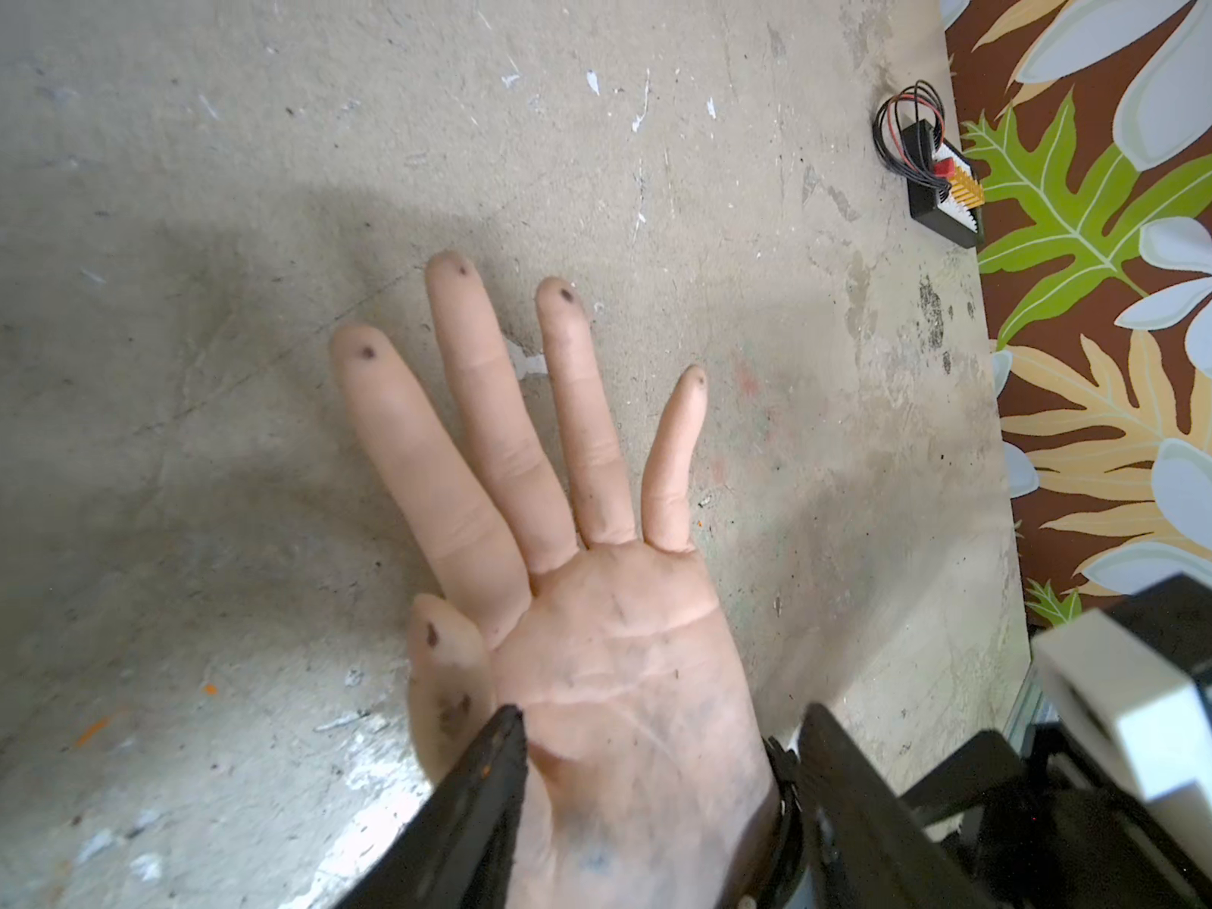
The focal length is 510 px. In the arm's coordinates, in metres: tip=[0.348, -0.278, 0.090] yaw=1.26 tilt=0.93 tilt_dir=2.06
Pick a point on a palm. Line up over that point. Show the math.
Palm: pixel (613, 670)
Where the gripper would land: (570, 693)
Error right in the image ≈ 0.011 m
Error up in the image ≈ 0.004 m
Image right, in the arm's axes = (cos(yaw), sin(yaw)) = (cos(1.26), sin(1.26)) = (0.306, 0.952)
Image up, in the arm's axes = (-sin(yaw), cos(yaw)) = (-0.952, 0.306)
Move = error right × image right + error up × image up = 0.011 × (0.306, 0.952) + 0.004 × (-0.952, 0.306) = (0.000, 0.012) m
Target = tip + move = (0.348, -0.278) + (0.000, 0.012) = (0.348, -0.266) m
Distance to move = √(0.000² + 0.012²) = 0.012 m
Lined up before the move (within 0.02 m)? 0.012 < 0.02, so yes
